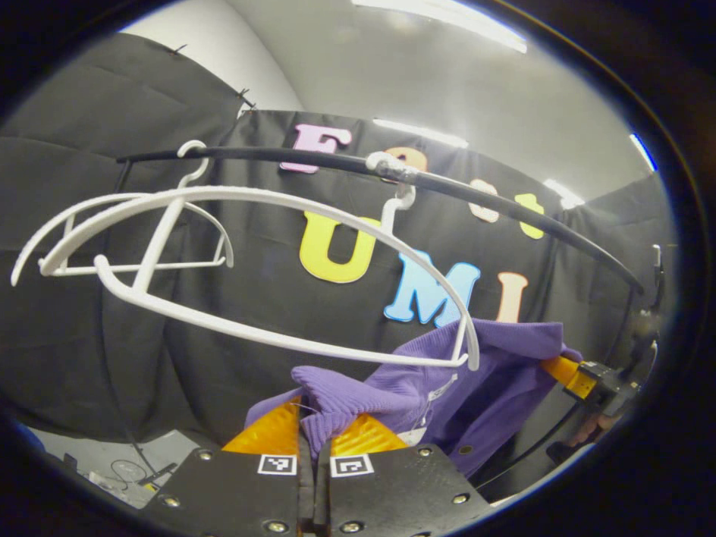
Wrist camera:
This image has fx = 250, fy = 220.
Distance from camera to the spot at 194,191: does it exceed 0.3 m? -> no
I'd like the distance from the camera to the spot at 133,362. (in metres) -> 0.569 m
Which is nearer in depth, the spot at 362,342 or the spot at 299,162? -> the spot at 299,162
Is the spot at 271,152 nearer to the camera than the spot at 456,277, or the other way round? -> the spot at 271,152
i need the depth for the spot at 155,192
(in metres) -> 0.673 m
